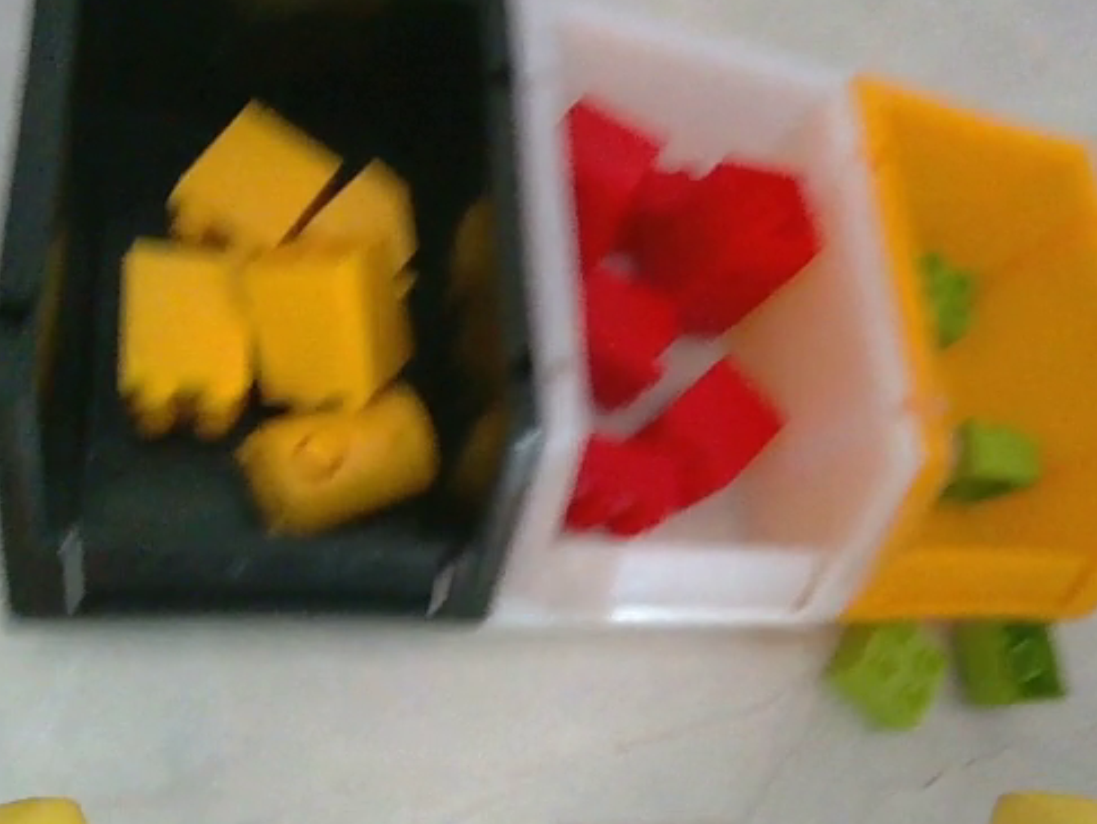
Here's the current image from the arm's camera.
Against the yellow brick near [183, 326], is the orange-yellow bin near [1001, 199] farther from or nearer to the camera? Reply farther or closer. farther
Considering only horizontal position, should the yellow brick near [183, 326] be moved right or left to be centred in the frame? right
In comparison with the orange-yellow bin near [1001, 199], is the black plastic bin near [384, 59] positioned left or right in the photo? left
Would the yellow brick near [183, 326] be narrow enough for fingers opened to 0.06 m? yep
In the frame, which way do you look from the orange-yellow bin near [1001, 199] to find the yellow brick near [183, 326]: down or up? down
